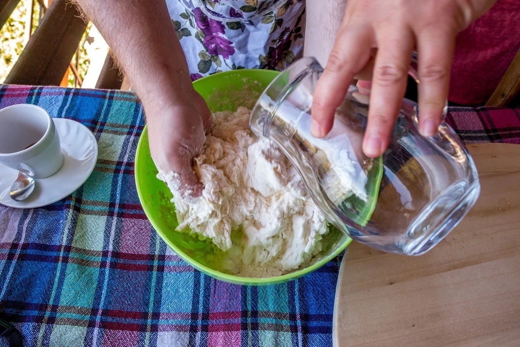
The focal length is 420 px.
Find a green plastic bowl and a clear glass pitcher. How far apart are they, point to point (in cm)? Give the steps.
Green plastic bowl: at (160, 194), depth ≈ 49.1 cm
Clear glass pitcher: at (365, 182), depth ≈ 38.0 cm
Gap across the image ≈ 21.3 cm
Depth gap = 49.1 - 38.0 = 11.1 cm
Distance = sqrt(gap across the image^2 + depth gap^2) = sqrt(21.3^2 + 11.1^2) = 24.0 cm
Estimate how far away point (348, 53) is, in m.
0.305
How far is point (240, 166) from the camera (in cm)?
45.6
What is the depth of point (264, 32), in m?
0.587
